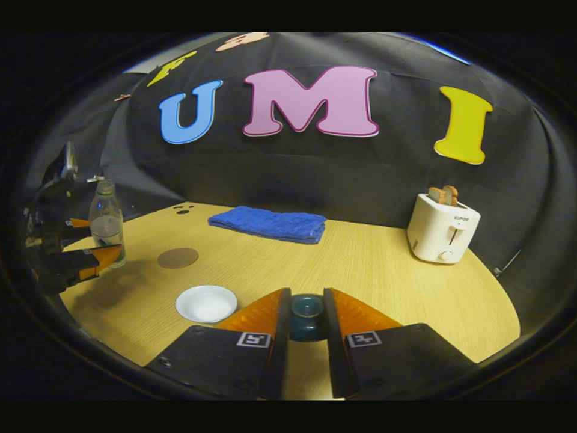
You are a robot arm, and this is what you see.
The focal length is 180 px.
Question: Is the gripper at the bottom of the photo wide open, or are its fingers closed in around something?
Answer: Its fingers are closed in around a small dark teal object.

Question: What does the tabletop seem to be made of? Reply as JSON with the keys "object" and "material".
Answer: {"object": "tabletop", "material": "light wood or wood-look laminate"}

Question: Of the spot at pixel 177,258 and the folded blue towel at pixel 268,224, which is a longer way from the camera? Return JSON.
Answer: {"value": "folded blue towel"}

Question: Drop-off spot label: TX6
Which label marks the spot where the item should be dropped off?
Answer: TX6

Question: In this picture, how far from the camera is the white toaster at pixel 442,227 (mm)? Return JSON.
Answer: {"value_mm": 276}

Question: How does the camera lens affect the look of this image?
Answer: It gives a wide fisheye view with curved edges and dark corners.

Question: What's the z-distance of the wooden table at pixel 377,270 from the camera (mm)? Return JSON.
Answer: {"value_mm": 318}

